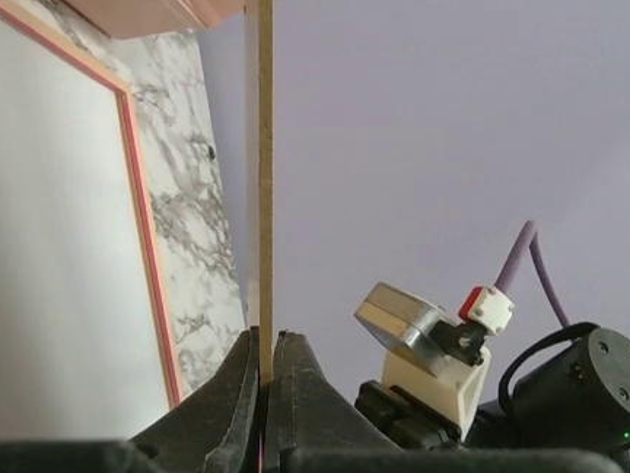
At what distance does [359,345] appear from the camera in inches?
34.73

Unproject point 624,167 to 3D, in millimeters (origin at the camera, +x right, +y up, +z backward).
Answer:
(450, 100, -843)

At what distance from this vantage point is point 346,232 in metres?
0.907

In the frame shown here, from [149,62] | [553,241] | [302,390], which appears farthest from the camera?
[553,241]

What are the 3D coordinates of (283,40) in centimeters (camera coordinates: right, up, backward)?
(-5.3, 32.5, -97.0)

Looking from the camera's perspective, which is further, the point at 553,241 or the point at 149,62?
the point at 553,241

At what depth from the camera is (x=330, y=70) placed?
94.7 cm

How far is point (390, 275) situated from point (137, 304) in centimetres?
43.8

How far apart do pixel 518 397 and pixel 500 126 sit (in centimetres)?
63.5

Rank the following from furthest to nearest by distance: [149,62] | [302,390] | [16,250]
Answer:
[149,62] > [16,250] > [302,390]

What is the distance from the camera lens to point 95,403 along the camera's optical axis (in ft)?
1.479

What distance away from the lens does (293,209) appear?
926 mm

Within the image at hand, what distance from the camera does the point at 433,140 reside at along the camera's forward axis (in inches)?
35.45

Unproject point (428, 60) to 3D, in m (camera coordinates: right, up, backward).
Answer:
(0.177, 0.275, -0.919)

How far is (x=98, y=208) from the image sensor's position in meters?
0.528

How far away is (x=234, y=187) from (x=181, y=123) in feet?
0.546

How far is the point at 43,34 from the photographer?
0.485 metres

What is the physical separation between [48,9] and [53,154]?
0.146m

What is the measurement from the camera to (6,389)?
358 millimetres

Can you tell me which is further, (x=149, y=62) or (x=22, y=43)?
(x=149, y=62)

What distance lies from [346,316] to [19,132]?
1.872 ft

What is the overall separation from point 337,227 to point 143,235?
0.375 metres
